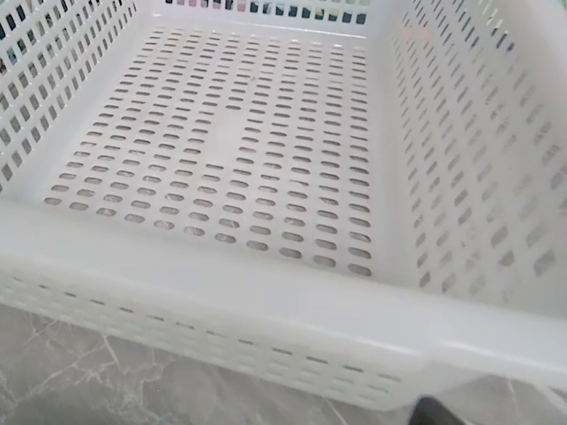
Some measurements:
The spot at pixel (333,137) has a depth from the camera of 31.5 cm.
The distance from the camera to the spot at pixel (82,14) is 28.8 cm.
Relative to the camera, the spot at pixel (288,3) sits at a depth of 38.8 cm.
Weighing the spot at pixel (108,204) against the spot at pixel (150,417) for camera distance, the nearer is the spot at pixel (150,417).
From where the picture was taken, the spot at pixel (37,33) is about 24.4 cm away.
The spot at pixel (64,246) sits 10.6 cm from the camera.
